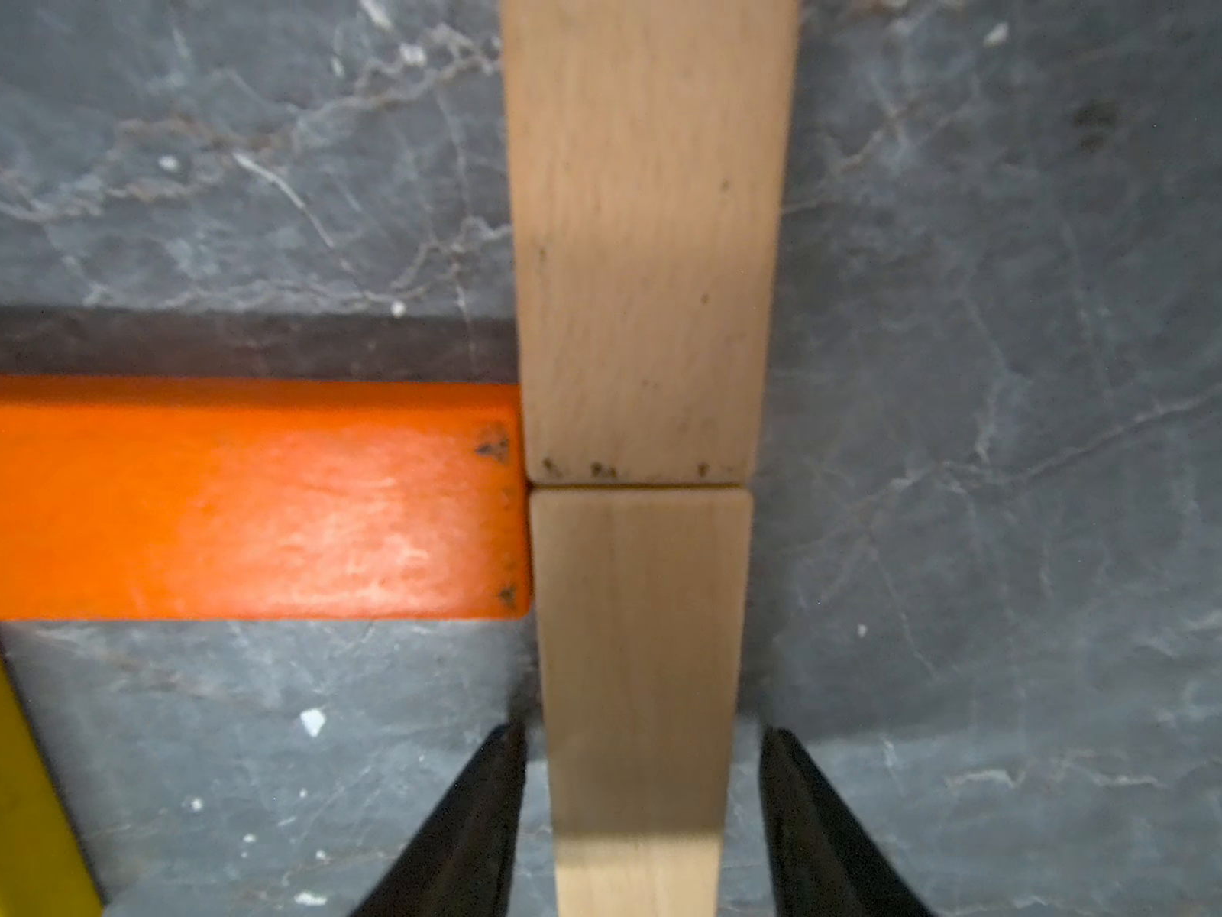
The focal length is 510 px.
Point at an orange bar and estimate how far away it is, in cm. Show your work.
Pixel: (137, 498)
Endpoints: (235, 380), (235, 617)
Apparent size = 617 - 380 = 237 px
Real size: about 3.1 cm
Depth = focal length * real size / apparent size = 510 * 3.1 / 237 = 6.7 cm
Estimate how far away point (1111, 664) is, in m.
0.098
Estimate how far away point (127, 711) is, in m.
0.092
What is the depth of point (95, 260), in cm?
6.8
